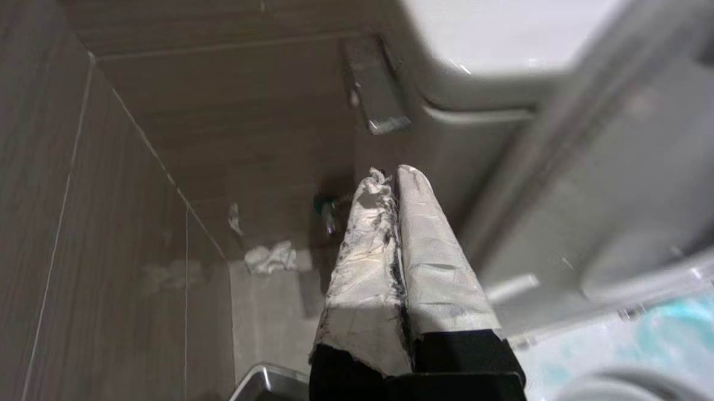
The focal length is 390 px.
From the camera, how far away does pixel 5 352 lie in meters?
0.261

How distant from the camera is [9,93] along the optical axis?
0.309 metres

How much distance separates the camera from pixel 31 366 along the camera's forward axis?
27.9cm

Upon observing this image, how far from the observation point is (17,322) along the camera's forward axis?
0.276m
